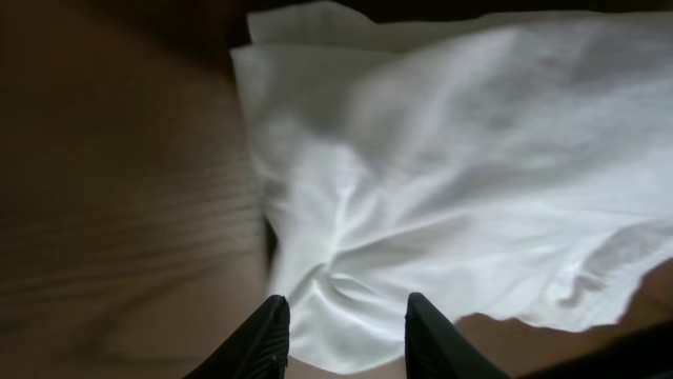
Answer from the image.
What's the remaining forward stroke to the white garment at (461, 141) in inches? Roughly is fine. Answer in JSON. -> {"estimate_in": 4}
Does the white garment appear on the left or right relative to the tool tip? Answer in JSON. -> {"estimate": "right"}
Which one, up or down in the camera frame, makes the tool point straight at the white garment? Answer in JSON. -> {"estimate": "up"}
